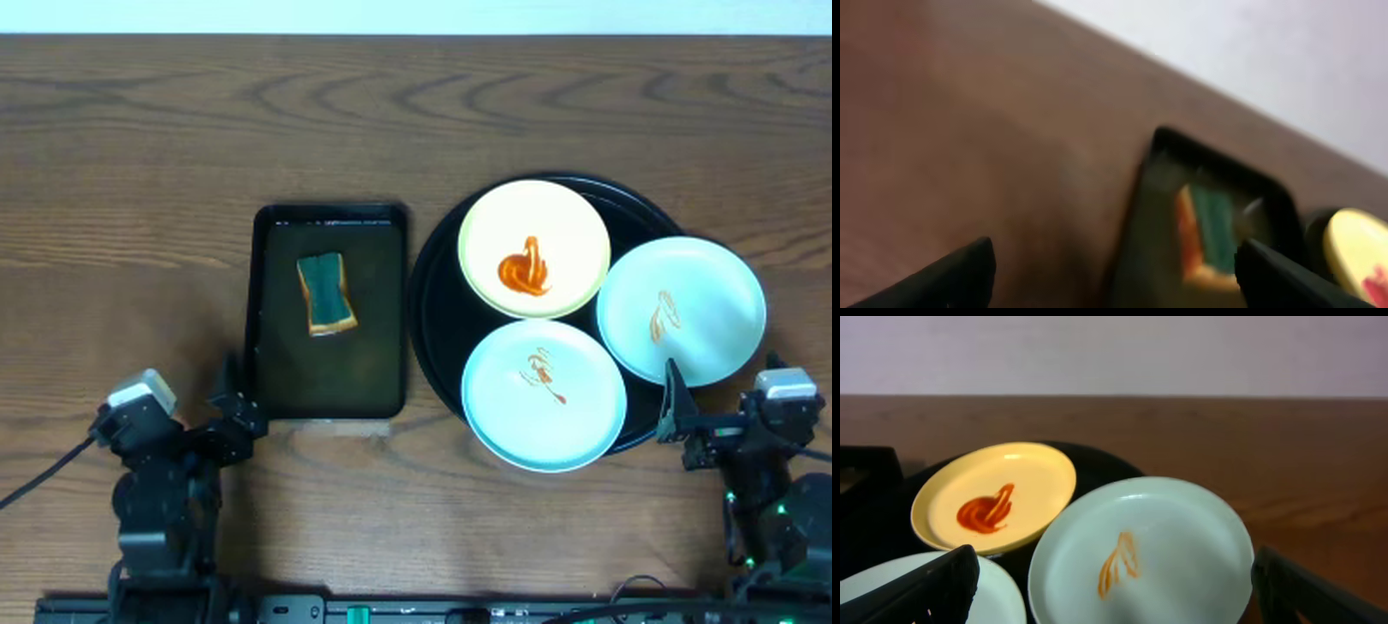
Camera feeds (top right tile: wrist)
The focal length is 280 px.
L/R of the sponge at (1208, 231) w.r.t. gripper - right
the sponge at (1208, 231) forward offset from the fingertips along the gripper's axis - 127 millimeters
